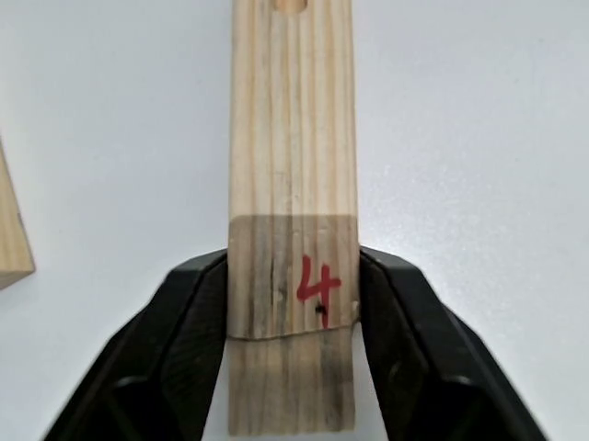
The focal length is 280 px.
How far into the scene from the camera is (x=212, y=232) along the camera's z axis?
106 mm

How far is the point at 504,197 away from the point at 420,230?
0.030 meters

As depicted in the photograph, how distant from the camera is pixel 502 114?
0.318ft

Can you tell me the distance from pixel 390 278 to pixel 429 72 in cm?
8.0

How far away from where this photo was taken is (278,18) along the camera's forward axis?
0.095m

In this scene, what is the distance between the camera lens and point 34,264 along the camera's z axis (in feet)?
0.373

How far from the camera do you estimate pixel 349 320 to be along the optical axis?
0.085 metres

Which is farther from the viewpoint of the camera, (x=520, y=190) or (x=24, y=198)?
(x=24, y=198)

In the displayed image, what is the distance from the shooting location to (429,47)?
4.00 inches

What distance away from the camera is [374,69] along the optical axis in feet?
0.340

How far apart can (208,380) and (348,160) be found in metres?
0.078

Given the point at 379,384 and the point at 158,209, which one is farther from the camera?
the point at 158,209

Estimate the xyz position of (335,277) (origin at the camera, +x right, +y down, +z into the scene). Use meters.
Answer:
(0.013, 0.013, 0.085)

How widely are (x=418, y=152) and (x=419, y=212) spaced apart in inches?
0.84

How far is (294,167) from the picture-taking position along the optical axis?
89mm

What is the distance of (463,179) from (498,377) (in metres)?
0.065

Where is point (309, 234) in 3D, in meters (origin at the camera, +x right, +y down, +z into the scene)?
(0.005, -0.001, 0.087)

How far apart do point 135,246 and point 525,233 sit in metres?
0.138

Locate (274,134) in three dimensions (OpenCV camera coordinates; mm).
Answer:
(-6, -33, 91)

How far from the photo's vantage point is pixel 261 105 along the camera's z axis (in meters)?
0.092

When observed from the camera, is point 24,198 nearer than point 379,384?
No
